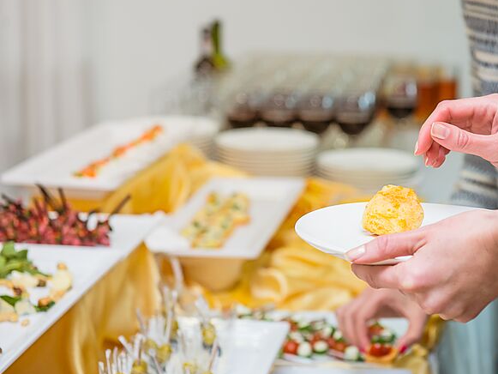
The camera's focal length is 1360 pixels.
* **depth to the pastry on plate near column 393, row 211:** 1.41 m
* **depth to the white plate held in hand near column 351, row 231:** 1.37 m
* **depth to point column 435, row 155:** 1.40 m
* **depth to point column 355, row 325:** 2.05 m
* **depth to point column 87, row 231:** 1.96 m
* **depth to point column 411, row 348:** 2.10 m
